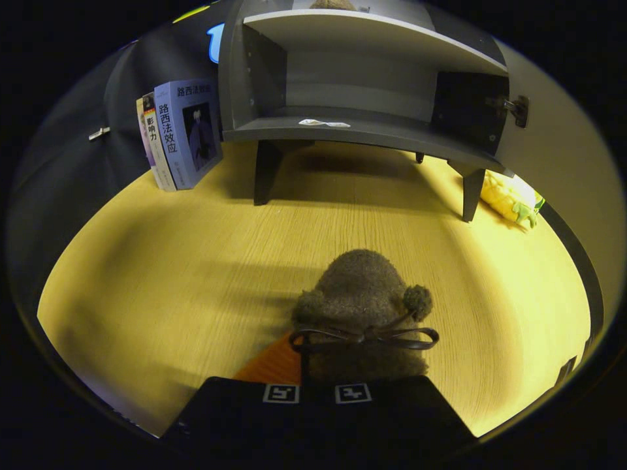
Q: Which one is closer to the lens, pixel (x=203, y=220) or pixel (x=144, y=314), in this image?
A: pixel (x=144, y=314)
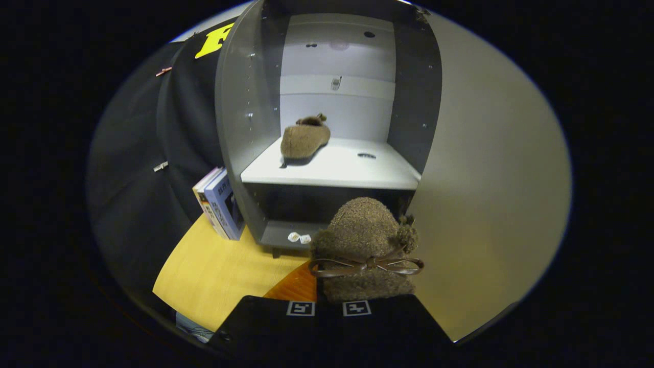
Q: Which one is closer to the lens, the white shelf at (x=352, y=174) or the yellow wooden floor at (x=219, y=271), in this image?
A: the white shelf
